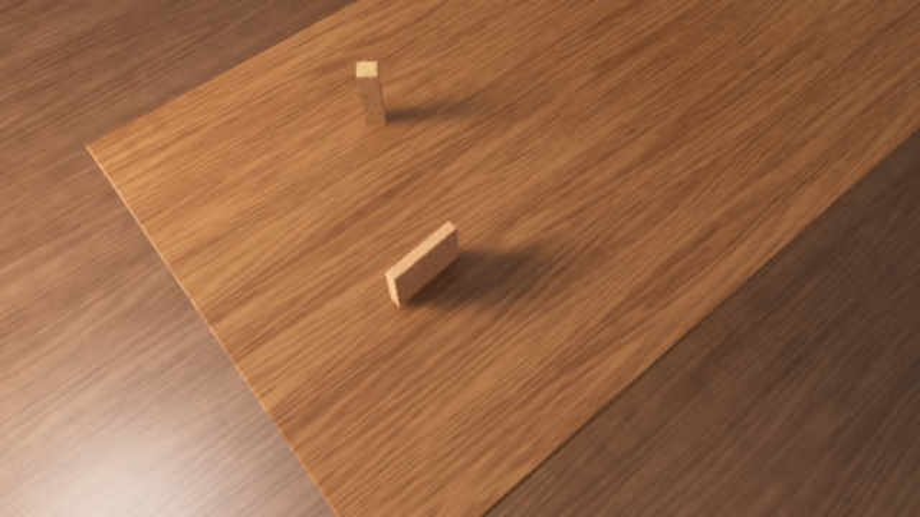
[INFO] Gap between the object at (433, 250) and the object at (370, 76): 6.5 inches
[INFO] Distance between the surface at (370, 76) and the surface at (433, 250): 7.5 inches
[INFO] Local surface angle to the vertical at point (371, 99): 0 degrees
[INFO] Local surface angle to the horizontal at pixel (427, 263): 89 degrees
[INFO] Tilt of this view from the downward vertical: 28 degrees
